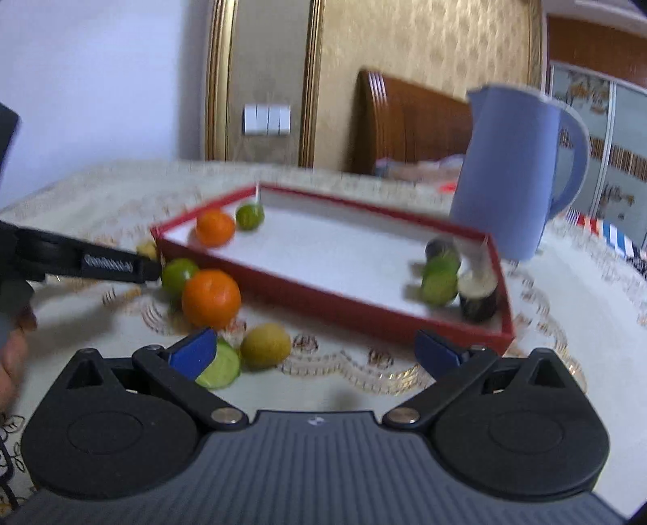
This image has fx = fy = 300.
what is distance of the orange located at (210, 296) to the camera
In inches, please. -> 7.6 in.
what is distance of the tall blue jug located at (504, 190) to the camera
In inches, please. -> 12.8 in.
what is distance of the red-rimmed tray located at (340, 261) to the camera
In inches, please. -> 12.0 in.
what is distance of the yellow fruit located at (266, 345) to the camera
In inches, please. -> 6.8 in.
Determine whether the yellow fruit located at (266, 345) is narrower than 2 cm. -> No.
